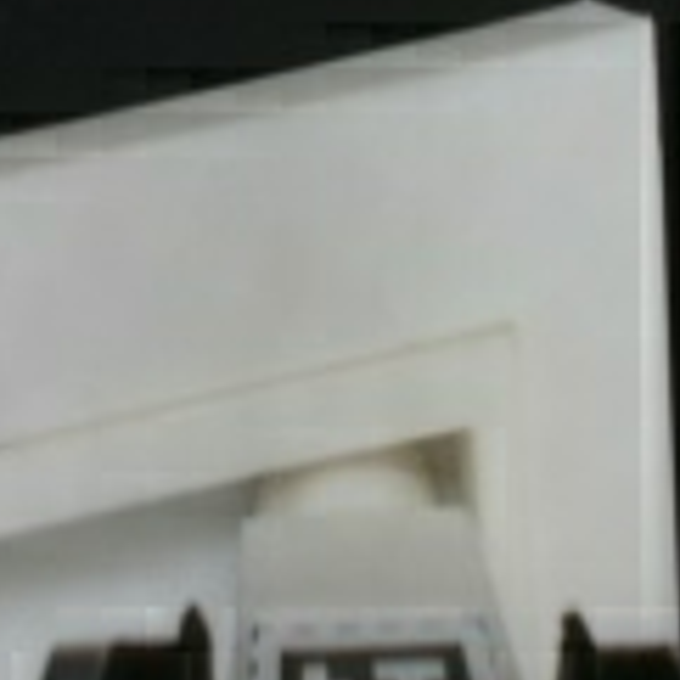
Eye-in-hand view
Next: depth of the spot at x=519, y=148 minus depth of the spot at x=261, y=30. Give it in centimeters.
-2.4 cm

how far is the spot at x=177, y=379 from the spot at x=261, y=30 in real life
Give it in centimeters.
3.8 cm

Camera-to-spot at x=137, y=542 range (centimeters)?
15.1 cm

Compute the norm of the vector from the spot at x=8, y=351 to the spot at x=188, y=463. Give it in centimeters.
2.5 cm

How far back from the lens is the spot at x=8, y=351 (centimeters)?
11.9 cm

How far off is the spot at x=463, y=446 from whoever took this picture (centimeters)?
12.4 cm

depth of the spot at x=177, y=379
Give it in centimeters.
12.0 cm

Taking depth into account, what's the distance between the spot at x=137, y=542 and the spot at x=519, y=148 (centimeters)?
7.5 cm

